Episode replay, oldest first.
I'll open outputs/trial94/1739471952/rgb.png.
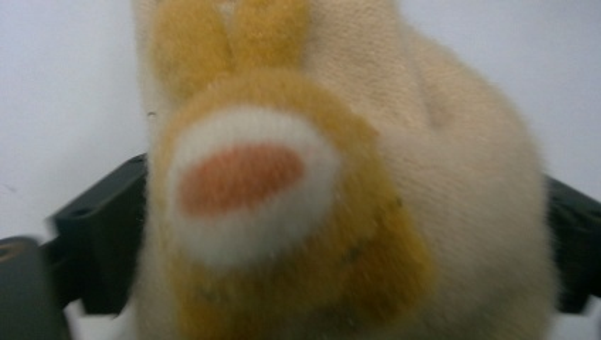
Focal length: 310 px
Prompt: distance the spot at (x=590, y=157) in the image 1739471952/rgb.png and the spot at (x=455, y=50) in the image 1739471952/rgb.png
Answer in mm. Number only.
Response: 60

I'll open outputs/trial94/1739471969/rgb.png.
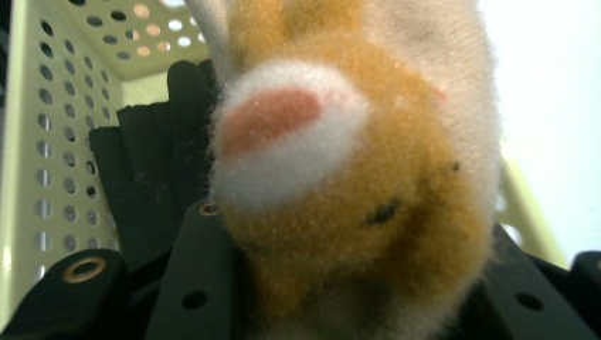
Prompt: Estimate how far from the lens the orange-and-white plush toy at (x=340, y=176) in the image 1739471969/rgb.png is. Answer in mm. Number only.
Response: 52

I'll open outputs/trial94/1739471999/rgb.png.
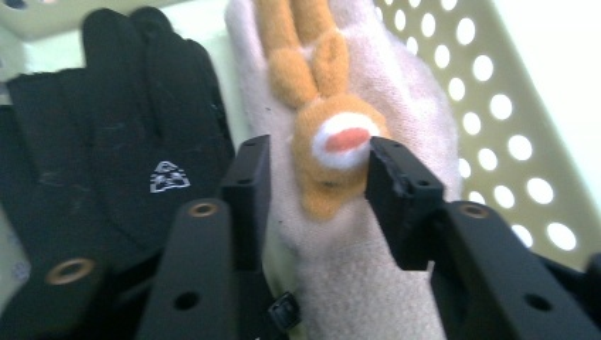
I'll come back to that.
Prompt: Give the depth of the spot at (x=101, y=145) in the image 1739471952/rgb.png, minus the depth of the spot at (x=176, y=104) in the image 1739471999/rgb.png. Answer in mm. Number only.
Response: -34

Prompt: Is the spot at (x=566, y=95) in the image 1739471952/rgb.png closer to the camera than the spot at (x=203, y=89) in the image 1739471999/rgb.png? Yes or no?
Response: yes

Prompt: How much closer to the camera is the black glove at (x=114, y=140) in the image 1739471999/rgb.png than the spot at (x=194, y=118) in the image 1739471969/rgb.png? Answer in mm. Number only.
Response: 60

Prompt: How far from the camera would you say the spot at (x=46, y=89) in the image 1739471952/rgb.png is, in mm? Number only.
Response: 111

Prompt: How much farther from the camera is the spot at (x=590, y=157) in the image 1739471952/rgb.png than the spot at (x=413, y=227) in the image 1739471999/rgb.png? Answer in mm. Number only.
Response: 30

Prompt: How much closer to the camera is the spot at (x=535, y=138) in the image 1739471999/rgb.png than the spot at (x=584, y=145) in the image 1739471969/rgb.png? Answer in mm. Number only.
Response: 116

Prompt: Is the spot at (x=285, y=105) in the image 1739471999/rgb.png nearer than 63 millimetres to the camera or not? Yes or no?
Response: no

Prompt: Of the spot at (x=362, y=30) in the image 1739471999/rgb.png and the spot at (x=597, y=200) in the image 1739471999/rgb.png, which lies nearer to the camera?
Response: spot at (x=597, y=200) in the image 1739471999/rgb.png

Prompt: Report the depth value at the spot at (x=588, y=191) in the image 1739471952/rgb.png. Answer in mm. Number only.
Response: 103

